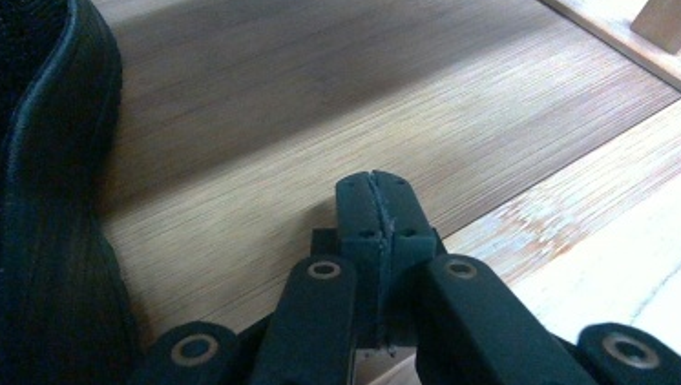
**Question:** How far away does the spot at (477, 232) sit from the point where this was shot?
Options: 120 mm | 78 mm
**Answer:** 120 mm

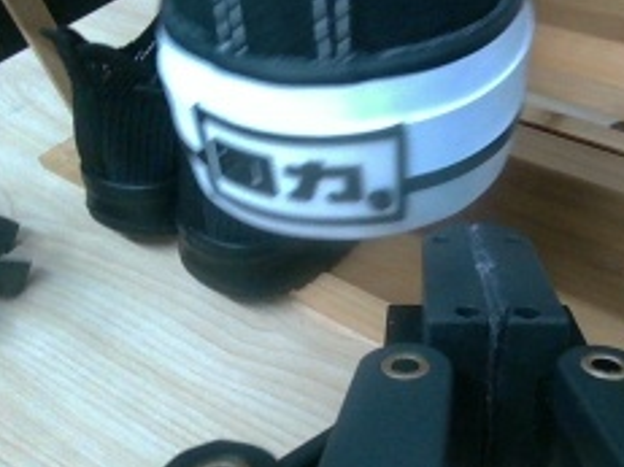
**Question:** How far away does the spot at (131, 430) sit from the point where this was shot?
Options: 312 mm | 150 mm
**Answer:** 312 mm

